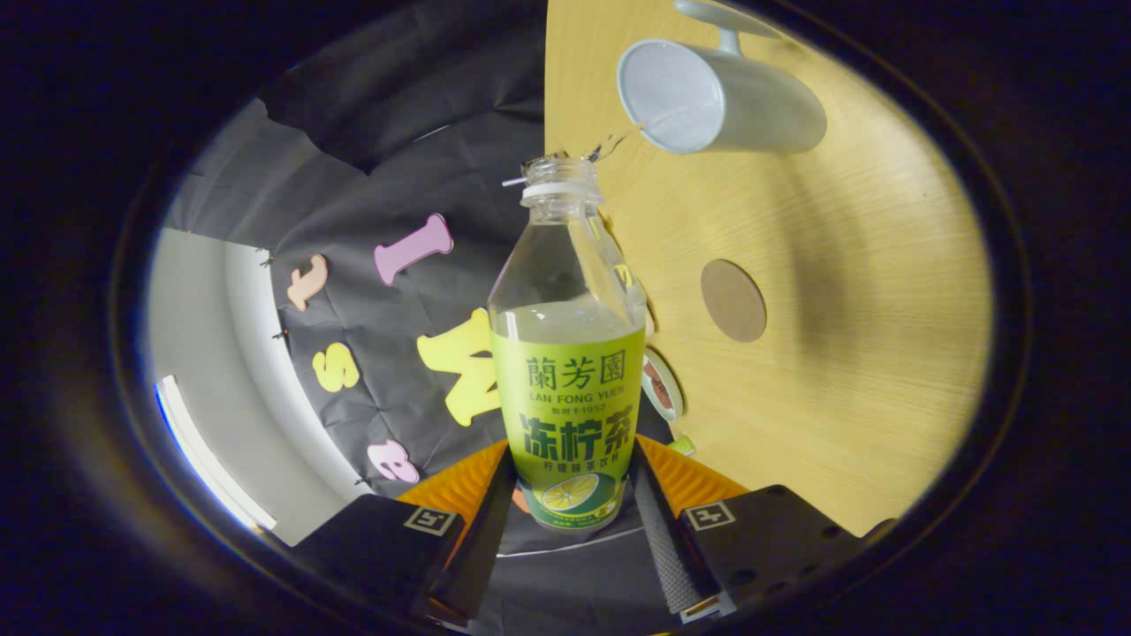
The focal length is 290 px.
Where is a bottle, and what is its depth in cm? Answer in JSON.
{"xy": [567, 310], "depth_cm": 9.1}
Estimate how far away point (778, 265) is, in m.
0.19
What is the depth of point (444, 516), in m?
0.06
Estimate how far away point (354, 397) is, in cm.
75.2
